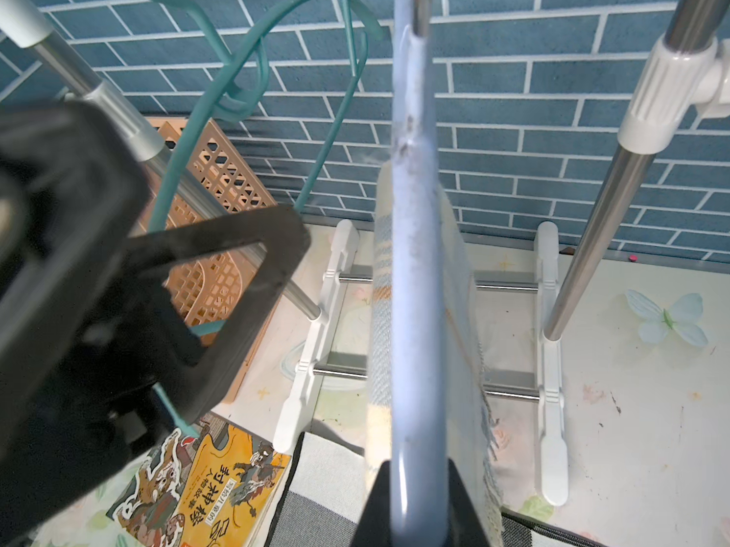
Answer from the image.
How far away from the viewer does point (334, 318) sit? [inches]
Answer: 23.3 inches
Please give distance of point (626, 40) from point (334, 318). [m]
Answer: 0.514 metres
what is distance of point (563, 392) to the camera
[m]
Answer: 0.444 metres
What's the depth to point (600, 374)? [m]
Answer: 0.440 metres
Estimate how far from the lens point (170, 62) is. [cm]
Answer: 54.9 centimetres
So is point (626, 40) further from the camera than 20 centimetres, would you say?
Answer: Yep
